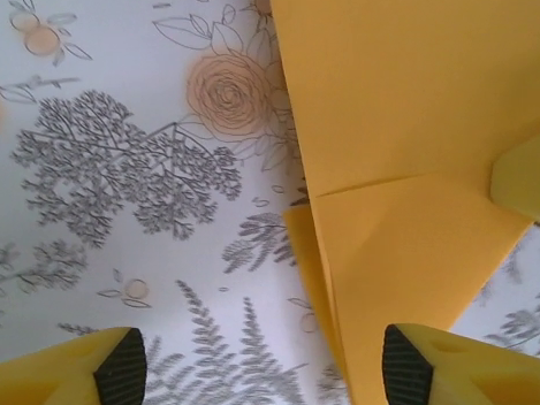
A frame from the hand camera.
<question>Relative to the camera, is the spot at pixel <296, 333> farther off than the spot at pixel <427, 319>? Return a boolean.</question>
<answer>True</answer>
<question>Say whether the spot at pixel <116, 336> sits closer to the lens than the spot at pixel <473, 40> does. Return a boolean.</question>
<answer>True</answer>
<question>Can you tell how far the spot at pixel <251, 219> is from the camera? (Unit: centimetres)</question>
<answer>19.0 centimetres</answer>
